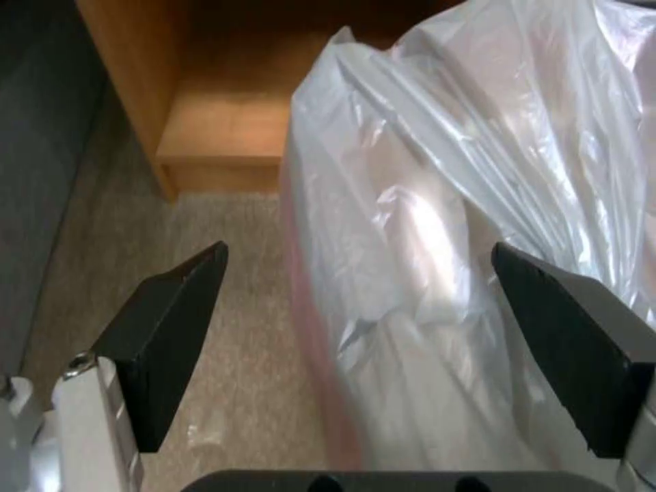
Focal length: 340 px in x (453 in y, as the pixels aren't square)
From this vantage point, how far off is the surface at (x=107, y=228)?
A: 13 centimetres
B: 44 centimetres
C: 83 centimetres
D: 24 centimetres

B

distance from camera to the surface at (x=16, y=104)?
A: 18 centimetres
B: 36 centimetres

B

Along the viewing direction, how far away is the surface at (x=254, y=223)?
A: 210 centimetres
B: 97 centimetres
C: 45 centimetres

C

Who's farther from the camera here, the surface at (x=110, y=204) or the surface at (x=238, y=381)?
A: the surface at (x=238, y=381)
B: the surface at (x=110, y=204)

B

